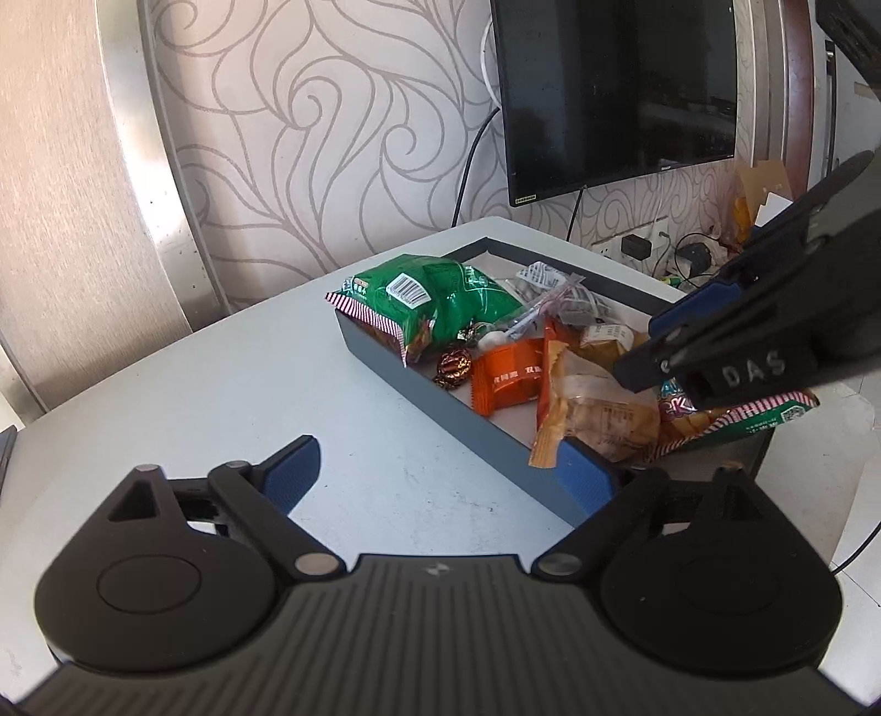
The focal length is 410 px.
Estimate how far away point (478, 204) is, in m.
0.678
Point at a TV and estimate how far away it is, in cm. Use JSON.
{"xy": [613, 90], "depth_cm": 59.4}
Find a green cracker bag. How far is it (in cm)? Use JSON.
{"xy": [417, 302], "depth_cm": 25.3}
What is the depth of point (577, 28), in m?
0.494
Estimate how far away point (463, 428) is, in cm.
23.5
